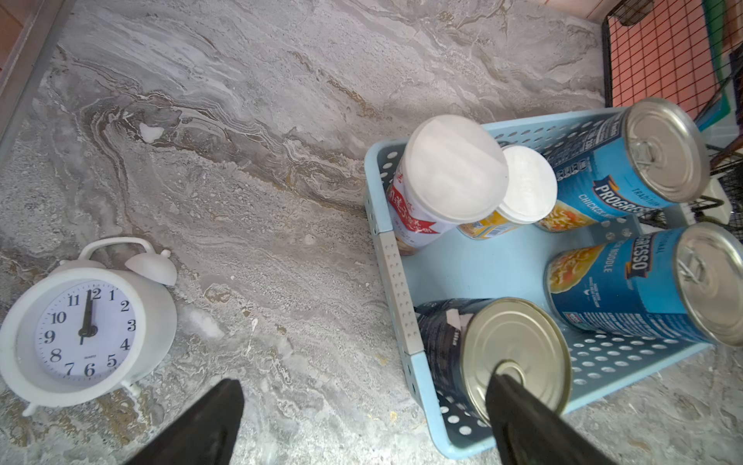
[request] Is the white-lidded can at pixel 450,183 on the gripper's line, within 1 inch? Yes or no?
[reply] no
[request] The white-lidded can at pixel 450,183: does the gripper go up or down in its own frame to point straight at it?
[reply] For pointing at the white-lidded can at pixel 450,183, the required vertical shift in the tool frame is up.
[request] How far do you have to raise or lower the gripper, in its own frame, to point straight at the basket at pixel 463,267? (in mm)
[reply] For the arm to point straight at the basket at pixel 463,267, its up/down shift in the gripper frame is 63 millimeters down.
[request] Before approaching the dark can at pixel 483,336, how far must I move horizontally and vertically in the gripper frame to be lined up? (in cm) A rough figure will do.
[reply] Aligning the claw with the dark can at pixel 483,336 in gripper coordinates takes 7 centimeters right and 3 centimeters down.
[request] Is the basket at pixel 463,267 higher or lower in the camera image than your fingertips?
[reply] In the camera image, the basket at pixel 463,267 appears higher than the fingertips.
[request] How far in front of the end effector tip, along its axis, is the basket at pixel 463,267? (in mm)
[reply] About 168 millimeters.
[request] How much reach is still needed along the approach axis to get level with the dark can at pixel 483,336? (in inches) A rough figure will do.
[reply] 2 inches from the fingertips.
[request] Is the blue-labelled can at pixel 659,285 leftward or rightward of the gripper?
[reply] For the blue-labelled can at pixel 659,285, it's right.
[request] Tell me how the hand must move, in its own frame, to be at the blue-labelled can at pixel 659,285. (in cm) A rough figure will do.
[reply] Shift 22 centimeters right, 3 centimeters down and 9 centimeters forward.
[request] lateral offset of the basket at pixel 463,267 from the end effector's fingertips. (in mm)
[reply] Looks like 102 millimeters right.
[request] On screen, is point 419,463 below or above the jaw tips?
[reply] In the image, point 419,463 is below the jaw tips.
